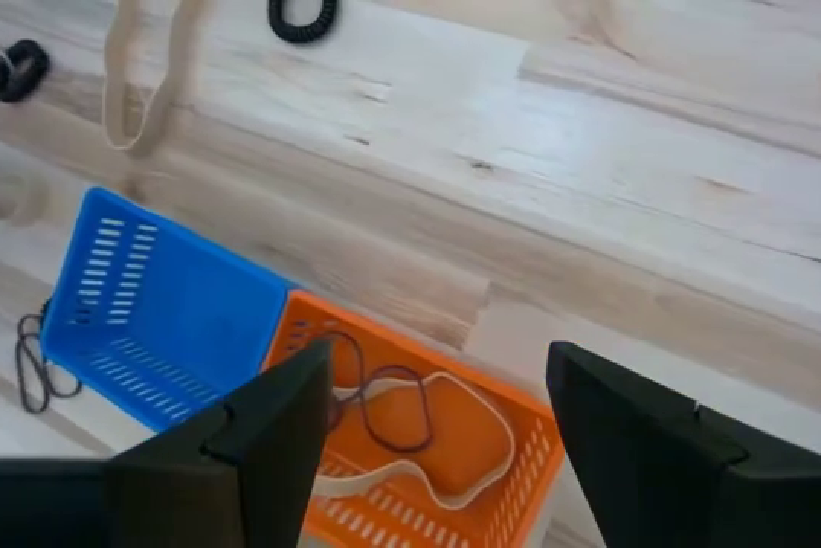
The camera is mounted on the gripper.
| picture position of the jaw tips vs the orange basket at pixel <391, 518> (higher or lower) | higher |
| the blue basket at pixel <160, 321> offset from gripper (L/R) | left 18 centimeters |
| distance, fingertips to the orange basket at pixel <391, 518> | 20 centimeters |
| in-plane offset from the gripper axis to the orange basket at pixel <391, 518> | left 1 centimeter; down 17 centimeters |
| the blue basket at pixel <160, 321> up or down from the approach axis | down |
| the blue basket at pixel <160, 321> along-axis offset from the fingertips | 22 centimeters |
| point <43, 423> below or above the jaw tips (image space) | below |
